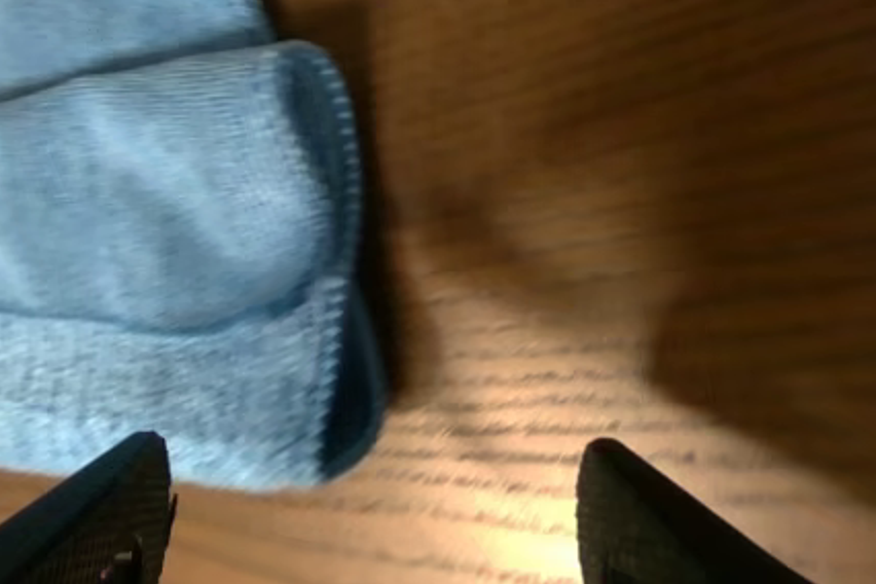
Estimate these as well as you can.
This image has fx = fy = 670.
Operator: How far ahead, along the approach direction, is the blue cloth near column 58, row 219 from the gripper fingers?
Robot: 3.1 inches.
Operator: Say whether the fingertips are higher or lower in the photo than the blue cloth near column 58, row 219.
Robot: In the photo, the fingertips appear lower than the blue cloth near column 58, row 219.
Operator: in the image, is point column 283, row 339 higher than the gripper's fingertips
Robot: Yes.
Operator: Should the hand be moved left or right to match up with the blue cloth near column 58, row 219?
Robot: Going by the photo, left.
